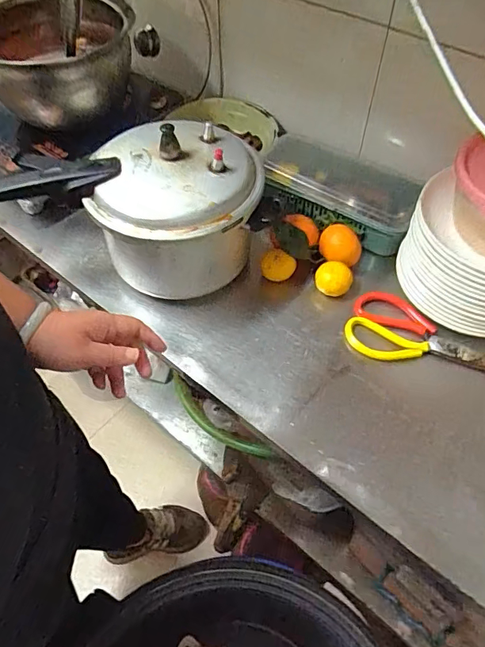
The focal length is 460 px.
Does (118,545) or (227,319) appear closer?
(227,319)

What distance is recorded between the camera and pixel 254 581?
50.2cm

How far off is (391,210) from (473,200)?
0.653 feet

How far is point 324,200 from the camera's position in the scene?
75.7 centimetres

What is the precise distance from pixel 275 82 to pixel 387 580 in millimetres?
900

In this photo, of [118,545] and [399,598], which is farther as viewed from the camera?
[118,545]

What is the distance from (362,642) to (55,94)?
33.76 inches

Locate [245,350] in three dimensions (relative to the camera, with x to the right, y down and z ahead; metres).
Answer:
(0.004, 0.039, 0.660)

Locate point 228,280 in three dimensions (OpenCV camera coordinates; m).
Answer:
(-0.021, -0.066, 0.707)

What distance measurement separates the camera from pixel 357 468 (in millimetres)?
554

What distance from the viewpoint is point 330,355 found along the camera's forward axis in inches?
25.73

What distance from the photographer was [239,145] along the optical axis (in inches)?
25.50

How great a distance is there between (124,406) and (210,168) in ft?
3.35

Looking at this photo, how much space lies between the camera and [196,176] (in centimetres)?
59.8

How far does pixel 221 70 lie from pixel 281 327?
631mm

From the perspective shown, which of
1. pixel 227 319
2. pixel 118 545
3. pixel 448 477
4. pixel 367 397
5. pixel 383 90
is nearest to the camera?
pixel 448 477

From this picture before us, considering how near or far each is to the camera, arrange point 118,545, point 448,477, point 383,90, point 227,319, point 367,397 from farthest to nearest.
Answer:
1. point 118,545
2. point 383,90
3. point 227,319
4. point 367,397
5. point 448,477

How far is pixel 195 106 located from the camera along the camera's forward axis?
0.94 meters

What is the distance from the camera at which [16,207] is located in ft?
2.65

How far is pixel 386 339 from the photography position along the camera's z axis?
66.1 centimetres

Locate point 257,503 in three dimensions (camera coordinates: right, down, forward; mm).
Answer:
(30, 353, 902)

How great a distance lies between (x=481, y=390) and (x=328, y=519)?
39.3 cm
